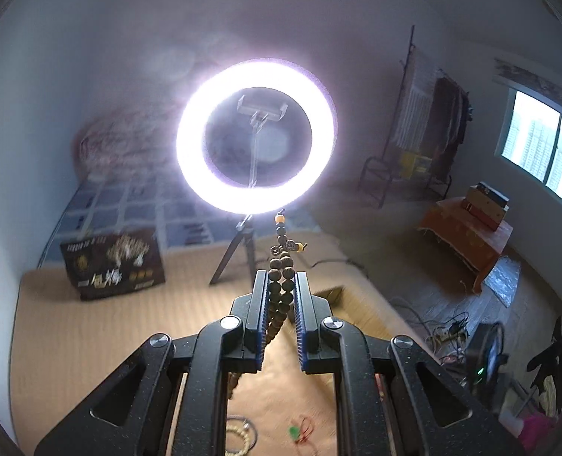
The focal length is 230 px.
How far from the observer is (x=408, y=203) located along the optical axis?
2100 mm

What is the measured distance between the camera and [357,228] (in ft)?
4.923

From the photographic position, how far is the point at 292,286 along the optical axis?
0.114 m

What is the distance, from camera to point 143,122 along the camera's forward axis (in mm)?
816

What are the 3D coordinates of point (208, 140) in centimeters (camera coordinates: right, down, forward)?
(-11.2, -13.4, 32.6)

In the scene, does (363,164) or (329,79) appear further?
(363,164)

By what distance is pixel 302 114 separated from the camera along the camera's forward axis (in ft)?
1.111

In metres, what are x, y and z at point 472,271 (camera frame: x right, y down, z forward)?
(1.413, 0.335, 1.245)

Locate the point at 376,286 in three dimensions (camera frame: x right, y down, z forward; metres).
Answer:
(0.476, 0.296, 1.055)

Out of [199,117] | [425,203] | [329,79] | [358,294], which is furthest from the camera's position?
[425,203]

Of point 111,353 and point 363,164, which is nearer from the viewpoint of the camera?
point 111,353

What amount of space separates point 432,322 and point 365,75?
1755mm

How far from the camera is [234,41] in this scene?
102.7 cm

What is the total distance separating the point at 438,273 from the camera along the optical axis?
1.223 m

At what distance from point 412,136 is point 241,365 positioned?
227.6cm

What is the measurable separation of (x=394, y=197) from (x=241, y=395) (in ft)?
7.441

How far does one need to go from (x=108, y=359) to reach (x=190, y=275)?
0.966 ft

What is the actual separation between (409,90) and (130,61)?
6.603 ft

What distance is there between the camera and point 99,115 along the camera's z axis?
2.738 ft

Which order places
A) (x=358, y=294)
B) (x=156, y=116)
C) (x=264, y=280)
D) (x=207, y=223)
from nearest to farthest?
(x=264, y=280)
(x=358, y=294)
(x=207, y=223)
(x=156, y=116)

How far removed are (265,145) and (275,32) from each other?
4.288ft

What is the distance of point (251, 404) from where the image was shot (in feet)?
1.007
